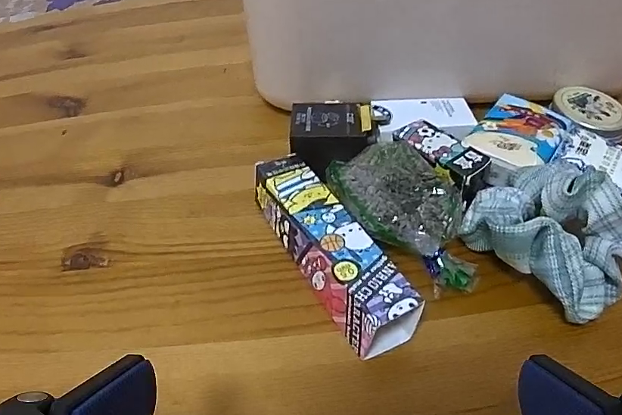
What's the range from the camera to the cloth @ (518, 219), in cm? 24.8 cm
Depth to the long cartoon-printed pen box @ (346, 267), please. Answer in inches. 9.2 in
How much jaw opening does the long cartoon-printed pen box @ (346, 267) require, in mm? 34 mm
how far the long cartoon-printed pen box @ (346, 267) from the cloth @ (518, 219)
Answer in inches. 3.2 in
